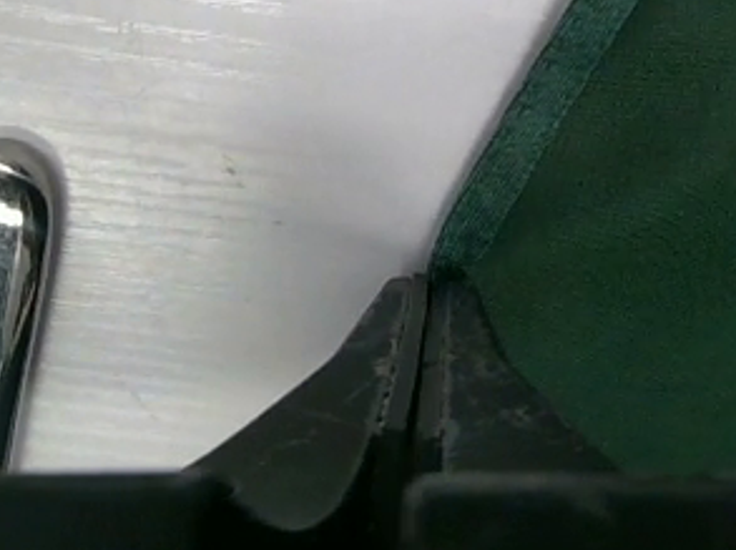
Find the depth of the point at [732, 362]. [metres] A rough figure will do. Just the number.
0.15
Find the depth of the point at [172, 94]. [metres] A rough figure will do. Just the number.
0.14
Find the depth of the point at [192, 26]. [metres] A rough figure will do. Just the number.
0.14
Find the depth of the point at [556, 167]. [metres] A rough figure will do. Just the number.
0.14
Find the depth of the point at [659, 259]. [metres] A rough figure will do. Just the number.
0.15
